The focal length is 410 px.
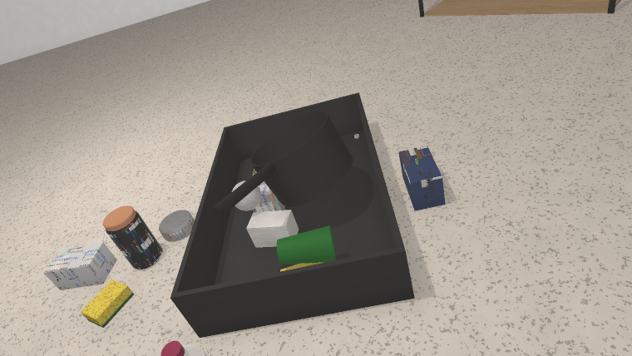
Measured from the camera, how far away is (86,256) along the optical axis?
3.078 feet

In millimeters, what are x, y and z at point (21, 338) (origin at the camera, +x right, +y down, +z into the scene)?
(-640, 348, 875)

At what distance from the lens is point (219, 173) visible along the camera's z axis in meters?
1.023

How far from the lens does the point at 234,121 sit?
1.481m

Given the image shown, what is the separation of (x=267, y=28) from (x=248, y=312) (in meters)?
2.042

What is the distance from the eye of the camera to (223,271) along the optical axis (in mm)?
874

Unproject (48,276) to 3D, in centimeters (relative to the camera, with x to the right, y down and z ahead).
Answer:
(-62.4, 23.0, 93.9)

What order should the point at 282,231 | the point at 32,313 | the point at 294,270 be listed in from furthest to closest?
the point at 32,313
the point at 282,231
the point at 294,270

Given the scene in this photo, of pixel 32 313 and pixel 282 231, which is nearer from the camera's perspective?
pixel 282 231

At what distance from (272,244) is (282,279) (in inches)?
8.92

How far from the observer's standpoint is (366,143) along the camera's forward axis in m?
1.128

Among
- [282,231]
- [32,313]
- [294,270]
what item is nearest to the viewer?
[294,270]

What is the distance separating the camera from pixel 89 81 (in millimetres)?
2540

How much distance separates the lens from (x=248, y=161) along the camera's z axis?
1.216m

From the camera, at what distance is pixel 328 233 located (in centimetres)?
74.0

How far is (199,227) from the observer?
838 millimetres

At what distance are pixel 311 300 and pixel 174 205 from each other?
601 millimetres

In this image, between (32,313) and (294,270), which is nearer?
(294,270)

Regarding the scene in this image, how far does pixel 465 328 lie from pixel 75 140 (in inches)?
68.97

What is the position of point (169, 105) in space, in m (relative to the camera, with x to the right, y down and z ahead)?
(-0.657, -0.325, 1.799)

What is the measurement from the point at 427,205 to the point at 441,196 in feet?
0.116

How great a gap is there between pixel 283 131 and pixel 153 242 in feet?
1.316
